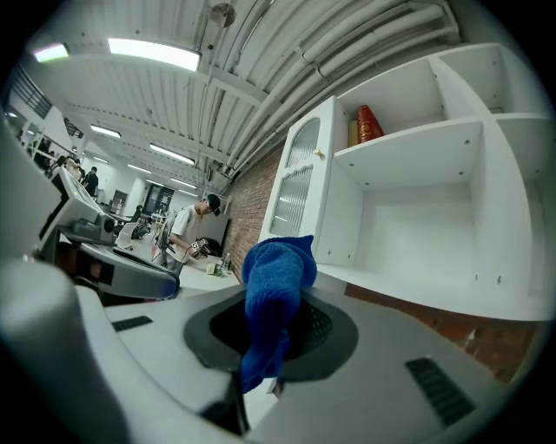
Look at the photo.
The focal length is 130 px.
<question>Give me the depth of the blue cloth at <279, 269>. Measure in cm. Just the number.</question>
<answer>7.9</answer>
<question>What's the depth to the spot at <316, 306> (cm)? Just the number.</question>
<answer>6.6</answer>
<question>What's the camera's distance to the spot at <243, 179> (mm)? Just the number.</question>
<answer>2732</answer>
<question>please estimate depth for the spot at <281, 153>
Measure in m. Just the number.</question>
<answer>1.495</answer>
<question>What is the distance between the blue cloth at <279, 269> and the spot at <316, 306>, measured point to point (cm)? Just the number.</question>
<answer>3.2</answer>
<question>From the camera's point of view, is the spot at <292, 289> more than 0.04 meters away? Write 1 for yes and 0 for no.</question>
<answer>1</answer>
